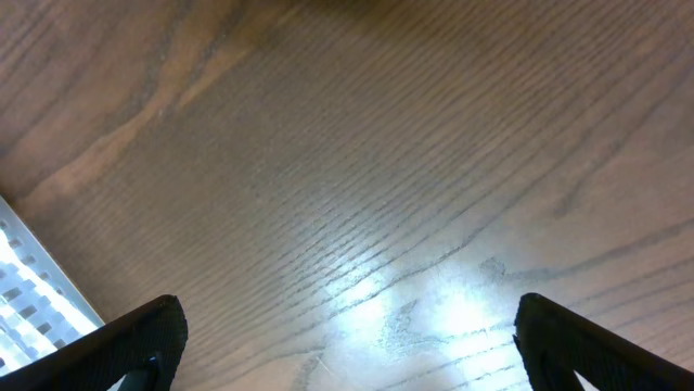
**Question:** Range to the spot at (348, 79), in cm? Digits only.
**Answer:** 19.3

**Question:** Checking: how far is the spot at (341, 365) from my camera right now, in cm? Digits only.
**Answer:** 24.5

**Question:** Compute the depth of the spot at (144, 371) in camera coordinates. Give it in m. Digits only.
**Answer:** 0.084

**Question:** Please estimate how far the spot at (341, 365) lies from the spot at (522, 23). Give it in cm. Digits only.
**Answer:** 23.6

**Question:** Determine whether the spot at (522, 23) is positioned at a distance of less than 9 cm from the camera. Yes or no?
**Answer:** No

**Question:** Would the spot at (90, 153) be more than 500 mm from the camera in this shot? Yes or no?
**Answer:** No

